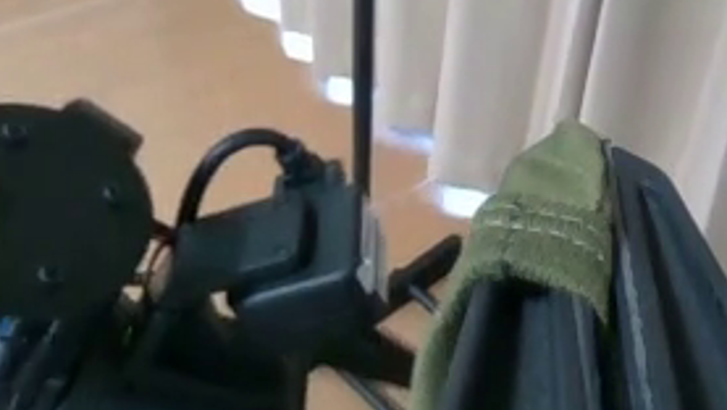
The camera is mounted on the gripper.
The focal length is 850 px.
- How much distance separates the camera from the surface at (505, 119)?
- The depth is 112.3 centimetres.
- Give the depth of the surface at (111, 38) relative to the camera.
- 170.6 centimetres from the camera.
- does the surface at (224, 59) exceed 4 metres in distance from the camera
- No.
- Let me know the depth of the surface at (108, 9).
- The depth is 176.7 centimetres.
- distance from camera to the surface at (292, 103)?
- 154.5 centimetres.
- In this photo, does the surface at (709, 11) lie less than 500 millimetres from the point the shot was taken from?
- No.
